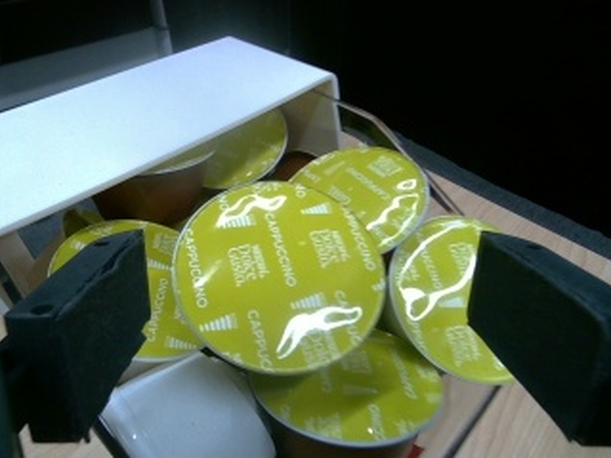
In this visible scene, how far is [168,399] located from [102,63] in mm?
1817

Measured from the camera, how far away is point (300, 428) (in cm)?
9.7

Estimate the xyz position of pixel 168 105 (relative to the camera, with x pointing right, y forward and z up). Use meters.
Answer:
(-0.048, 0.140, 0.043)

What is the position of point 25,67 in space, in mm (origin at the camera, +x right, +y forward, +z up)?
(-1014, 1401, 587)

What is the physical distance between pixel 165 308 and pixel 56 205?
0.04 metres

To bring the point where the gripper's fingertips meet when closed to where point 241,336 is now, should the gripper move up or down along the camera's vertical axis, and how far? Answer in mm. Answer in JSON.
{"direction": "down", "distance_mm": 18}

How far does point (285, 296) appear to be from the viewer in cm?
9.9

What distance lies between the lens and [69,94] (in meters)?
0.14

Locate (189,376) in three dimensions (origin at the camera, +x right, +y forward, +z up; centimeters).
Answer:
(-2.9, 10.2, -3.8)

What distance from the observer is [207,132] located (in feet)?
0.42

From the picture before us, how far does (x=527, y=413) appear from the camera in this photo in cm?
32.8

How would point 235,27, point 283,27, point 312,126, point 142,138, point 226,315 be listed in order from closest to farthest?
point 226,315, point 142,138, point 312,126, point 283,27, point 235,27

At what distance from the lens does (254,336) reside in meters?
0.09

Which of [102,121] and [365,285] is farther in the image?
[102,121]

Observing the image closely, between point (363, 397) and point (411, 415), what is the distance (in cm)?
1.2

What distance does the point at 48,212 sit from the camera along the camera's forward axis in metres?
0.10

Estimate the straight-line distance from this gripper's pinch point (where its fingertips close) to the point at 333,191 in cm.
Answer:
4.1

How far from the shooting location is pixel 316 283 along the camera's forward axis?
0.333 feet

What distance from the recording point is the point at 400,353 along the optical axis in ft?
0.41

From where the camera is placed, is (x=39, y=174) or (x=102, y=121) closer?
(x=39, y=174)

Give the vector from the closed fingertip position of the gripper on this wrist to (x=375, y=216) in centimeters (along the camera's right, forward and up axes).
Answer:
(2.2, 2.3, 1.0)

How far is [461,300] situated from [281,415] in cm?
6.4

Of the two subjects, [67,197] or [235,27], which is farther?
[235,27]

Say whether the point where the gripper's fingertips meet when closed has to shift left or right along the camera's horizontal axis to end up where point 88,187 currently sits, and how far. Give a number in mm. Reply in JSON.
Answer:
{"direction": "left", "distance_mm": 59}

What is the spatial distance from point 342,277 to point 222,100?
0.261 feet

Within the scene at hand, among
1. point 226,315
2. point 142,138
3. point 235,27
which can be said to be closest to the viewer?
point 226,315

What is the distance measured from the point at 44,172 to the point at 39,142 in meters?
0.02
